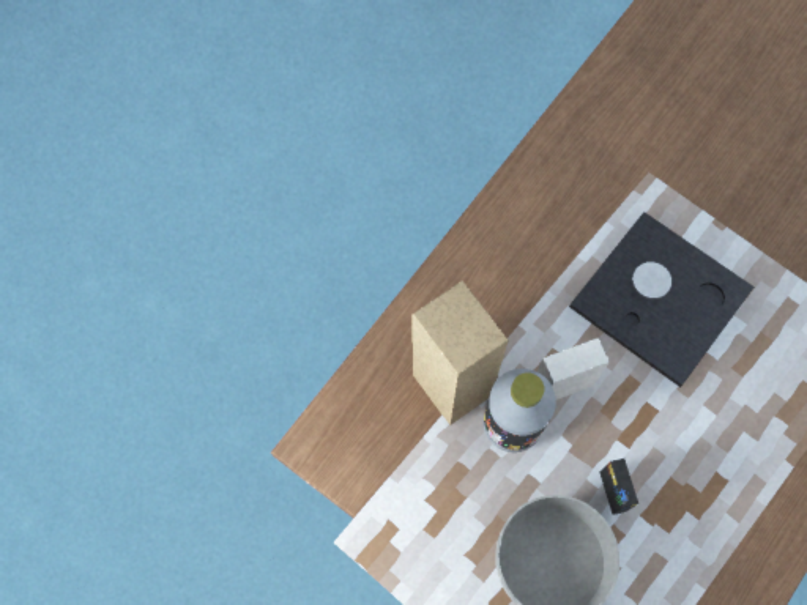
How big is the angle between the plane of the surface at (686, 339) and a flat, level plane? 0 deg.
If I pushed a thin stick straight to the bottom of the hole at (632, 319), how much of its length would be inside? 0.6 centimeters.
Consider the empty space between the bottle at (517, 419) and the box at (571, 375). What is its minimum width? 0.5 centimeters.
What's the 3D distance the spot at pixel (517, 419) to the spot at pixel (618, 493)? 13.2 centimeters.
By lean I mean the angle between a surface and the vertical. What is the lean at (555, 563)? 90 deg.
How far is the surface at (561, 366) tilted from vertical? 90 deg.
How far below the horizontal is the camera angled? 70 deg.
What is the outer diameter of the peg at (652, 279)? 4.2 centimeters.
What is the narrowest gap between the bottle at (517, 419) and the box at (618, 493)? 7.0 centimeters.
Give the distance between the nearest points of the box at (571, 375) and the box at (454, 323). 4.6 centimeters.
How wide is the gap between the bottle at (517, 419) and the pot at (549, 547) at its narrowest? 5.6 centimeters.
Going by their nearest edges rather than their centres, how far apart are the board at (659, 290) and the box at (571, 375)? 4.3 centimeters.
